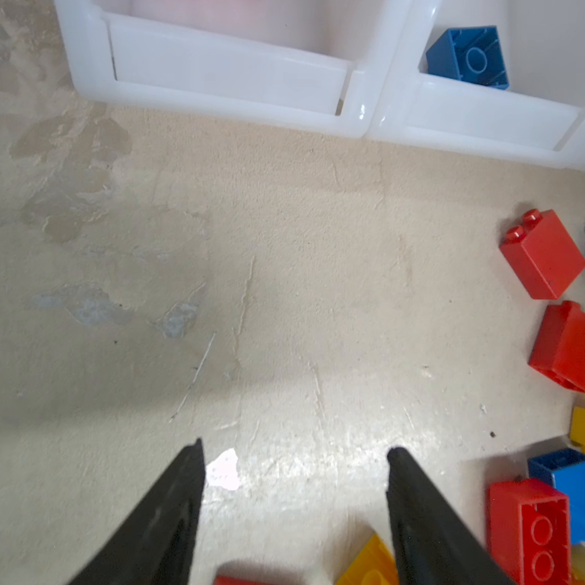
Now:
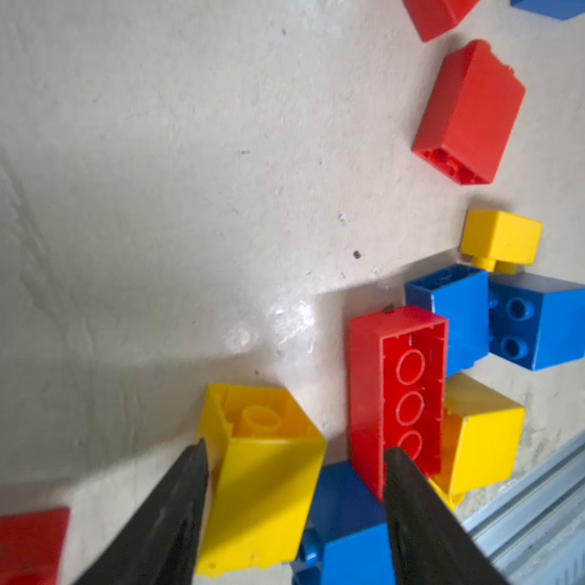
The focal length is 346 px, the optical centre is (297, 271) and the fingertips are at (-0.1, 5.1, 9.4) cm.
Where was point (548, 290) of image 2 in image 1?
out of view
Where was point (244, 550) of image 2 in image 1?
out of view
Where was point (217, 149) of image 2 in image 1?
[412, 365]
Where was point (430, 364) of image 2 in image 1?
[556, 531]
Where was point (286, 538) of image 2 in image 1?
out of view
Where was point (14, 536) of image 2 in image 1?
out of view
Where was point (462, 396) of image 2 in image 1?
out of view
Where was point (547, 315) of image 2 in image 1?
out of view
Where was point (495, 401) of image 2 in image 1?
out of view
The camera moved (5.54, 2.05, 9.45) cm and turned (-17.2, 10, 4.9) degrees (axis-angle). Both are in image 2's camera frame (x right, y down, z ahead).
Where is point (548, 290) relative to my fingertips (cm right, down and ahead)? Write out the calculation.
Match in image 1: out of view, so can't triangulate
Depth by eye ~ 14.4 cm
Right of the camera = (x - centre x) * depth / focal length = (548 - 297) * 14.4 / 346 = 10.4 cm
Down from the camera = (y - centre y) * depth / focal length = (290 - 271) * 14.4 / 346 = 0.8 cm
Offset = (right, down, depth) - fingertips = (10.4, 0.8, 14.4) - (-0.1, 5.1, 9.4) = (10.5, -4.3, 5.0) cm
Between the fingers? no
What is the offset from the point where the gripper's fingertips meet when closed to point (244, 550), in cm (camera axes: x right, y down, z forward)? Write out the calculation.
Match in image 1: out of view, so can't triangulate
Depth by eye ~ 9.8 cm
Right of the camera ~ -1.5 cm
Down from the camera ~ 7.4 cm
Offset = (right, down, depth) - fingertips = (-1.5, 7.4, 9.8) - (-0.1, 5.1, 9.4) = (-1.4, 2.3, 0.4) cm
Between the fingers? no
